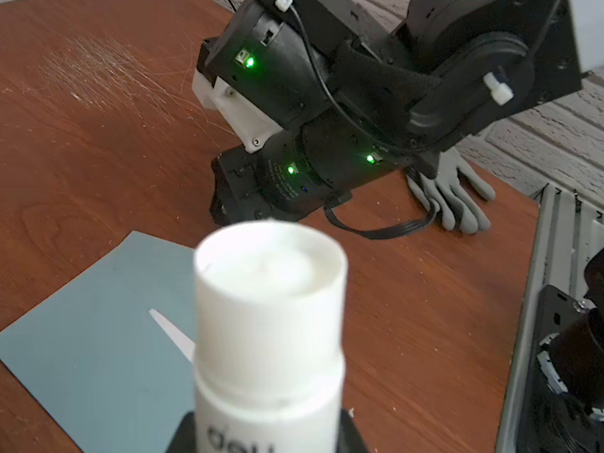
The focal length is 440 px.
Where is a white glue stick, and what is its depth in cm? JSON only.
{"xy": [271, 270], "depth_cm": 6.6}
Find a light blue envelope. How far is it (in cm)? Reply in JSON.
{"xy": [85, 351], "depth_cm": 30.9}
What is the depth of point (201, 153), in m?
0.486
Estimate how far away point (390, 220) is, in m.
0.496
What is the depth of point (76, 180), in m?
0.412
